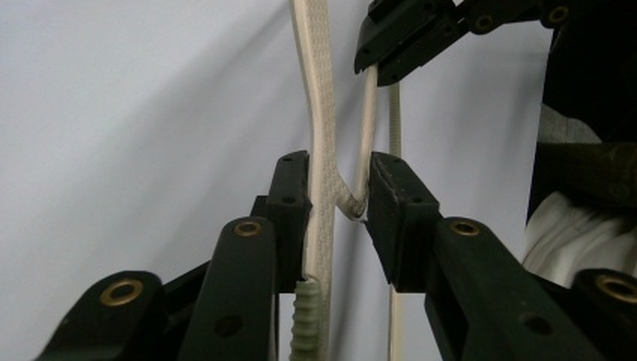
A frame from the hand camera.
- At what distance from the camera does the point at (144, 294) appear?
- 0.057 m
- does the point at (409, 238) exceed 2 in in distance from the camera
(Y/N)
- Y
